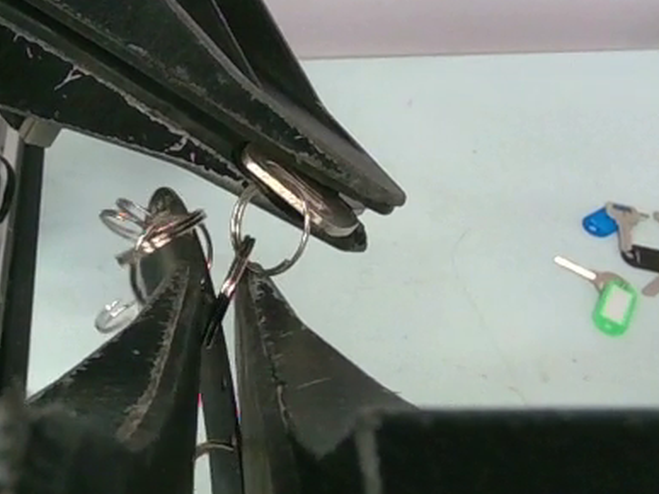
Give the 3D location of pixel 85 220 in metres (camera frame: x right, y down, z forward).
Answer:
(-0.185, -0.020, 0.535)

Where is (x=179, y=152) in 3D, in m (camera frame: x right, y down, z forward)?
(-0.030, -0.018, 0.140)

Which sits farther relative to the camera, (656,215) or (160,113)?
(656,215)

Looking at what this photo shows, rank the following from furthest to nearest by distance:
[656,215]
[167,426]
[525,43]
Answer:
1. [525,43]
2. [656,215]
3. [167,426]

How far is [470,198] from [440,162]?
0.045m

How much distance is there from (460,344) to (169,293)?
414 millimetres

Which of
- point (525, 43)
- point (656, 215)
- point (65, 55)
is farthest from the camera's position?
point (525, 43)

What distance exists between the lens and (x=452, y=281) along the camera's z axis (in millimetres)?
547

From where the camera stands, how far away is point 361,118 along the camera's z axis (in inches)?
26.00

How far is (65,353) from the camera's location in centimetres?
46.0

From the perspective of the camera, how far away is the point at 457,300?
537 mm

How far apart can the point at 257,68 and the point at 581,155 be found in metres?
0.549

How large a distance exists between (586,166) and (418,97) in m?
0.155

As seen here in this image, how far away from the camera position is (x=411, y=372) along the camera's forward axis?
0.492m

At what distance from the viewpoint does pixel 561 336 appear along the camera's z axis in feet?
1.737

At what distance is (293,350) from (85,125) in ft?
0.218

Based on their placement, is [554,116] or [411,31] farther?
[411,31]

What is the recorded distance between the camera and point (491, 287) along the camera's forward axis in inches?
21.63

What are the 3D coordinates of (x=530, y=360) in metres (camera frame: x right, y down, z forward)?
(0.129, 0.073, 0.512)

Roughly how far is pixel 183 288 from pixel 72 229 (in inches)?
17.31

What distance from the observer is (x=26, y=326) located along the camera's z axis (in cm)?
46.9

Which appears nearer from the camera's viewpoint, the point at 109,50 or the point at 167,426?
the point at 167,426

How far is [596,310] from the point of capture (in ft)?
1.795
